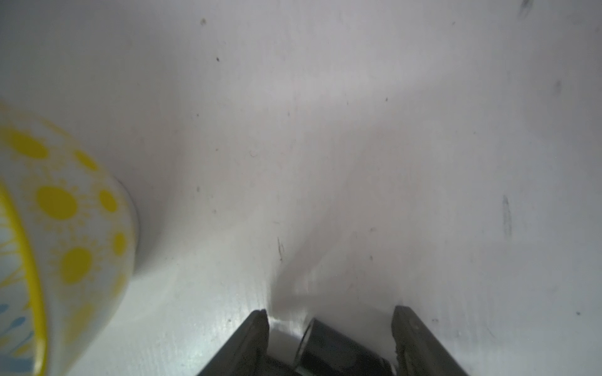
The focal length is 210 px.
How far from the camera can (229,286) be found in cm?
10.2

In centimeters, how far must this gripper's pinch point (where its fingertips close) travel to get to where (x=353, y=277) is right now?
2.0

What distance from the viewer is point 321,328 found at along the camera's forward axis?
97 millimetres

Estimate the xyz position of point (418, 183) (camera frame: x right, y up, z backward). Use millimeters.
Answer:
(43, 6, -90)

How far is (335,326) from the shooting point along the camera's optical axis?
100 mm

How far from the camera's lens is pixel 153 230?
0.100 meters

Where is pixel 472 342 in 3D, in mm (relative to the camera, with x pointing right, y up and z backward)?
(70, -61, -94)

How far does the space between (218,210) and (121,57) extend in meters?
0.076

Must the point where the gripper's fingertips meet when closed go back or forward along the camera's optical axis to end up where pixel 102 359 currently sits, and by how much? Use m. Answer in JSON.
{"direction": "forward", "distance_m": 0.020}

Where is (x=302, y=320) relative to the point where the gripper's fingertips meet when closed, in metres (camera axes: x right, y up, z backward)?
(-0.013, -0.004, -0.007)

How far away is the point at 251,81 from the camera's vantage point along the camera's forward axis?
0.299 feet

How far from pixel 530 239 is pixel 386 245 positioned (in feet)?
0.193

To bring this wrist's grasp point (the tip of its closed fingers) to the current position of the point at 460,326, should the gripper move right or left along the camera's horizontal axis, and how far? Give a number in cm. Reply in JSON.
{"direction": "right", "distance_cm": 5.9}

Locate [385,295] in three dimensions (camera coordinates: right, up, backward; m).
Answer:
(0.031, -0.042, -0.096)

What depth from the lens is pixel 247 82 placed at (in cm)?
9.1

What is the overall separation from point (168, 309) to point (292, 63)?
0.127 metres

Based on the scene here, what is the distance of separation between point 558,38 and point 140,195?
0.606 ft

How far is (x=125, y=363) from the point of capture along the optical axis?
0.114 meters

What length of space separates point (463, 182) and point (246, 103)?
0.098m

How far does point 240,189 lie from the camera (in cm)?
9.4

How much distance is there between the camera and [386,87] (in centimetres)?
8.8
